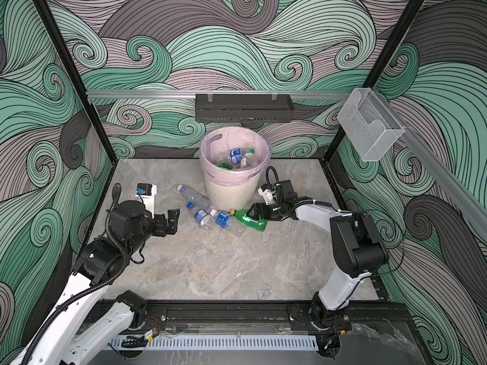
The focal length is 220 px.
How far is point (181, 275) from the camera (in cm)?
84.4
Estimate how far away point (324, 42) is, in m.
0.83
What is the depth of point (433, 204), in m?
0.68
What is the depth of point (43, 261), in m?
0.76
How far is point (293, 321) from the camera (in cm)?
73.9
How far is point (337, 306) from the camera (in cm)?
61.4
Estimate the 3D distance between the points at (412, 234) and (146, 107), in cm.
114.5
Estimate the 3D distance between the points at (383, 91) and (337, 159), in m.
0.38
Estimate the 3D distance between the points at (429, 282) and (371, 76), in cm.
76.0
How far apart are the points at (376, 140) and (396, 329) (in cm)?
61.8
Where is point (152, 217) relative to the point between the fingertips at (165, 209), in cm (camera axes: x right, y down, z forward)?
-1.2, 0.6, -10.4
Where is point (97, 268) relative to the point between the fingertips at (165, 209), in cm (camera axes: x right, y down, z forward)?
-7.8, 7.6, -26.2
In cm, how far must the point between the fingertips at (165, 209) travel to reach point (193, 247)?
29.5
